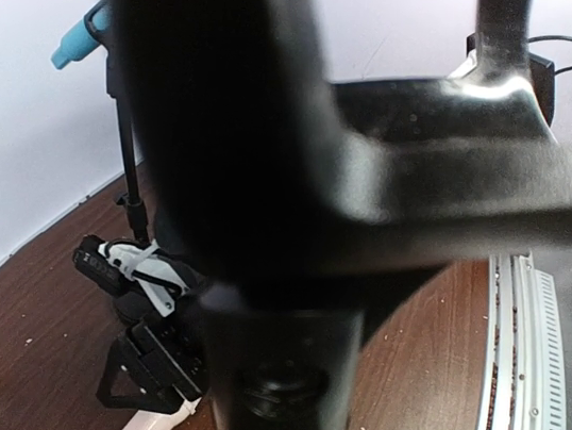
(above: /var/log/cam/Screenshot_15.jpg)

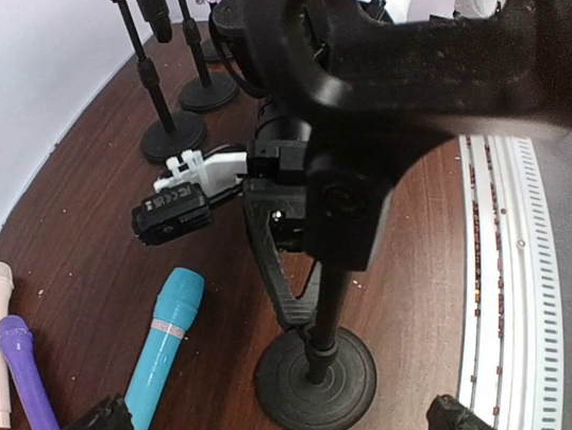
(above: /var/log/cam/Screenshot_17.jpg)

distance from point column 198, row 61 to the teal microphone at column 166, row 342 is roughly 438 mm
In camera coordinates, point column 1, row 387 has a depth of 305 mm.
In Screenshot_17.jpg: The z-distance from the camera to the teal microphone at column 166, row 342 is 321 mm.
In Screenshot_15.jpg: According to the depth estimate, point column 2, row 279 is 431 mm from the camera.
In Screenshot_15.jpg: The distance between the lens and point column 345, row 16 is 743 mm.
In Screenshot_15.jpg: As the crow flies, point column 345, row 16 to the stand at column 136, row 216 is 673 mm.
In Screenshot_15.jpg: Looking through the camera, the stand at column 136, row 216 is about 355 mm away.
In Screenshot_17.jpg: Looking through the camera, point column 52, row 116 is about 599 mm away.
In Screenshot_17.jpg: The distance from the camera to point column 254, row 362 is 337 mm.
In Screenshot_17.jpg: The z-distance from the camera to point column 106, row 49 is 703 mm.
